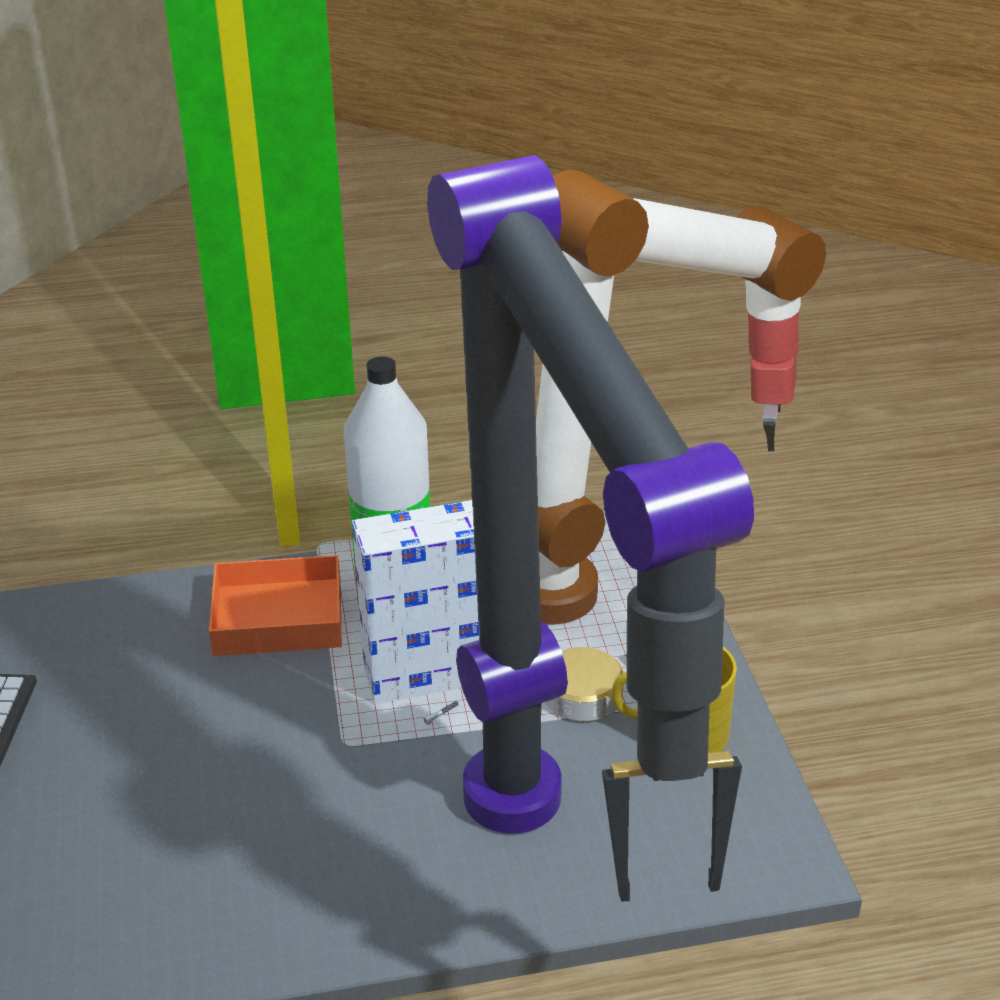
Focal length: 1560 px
Q: The can at pixel (587, 685): more than 3.9 meters from the lens or not? True or false?
A: False.
Q: Tell me the distance from the camera to the tray at pixel (276, 605).
A: 1.77 meters or so.
Q: Are the camera and pixel (794, 227) less than 2.8 meters apart? True or false?
A: True.
Q: camera to pixel (652, 147) longer than camera to pixel (575, 670)? True or false?
A: True.
Q: depth of the box at pixel (415, 598)
A: 1.58 meters, roughly.
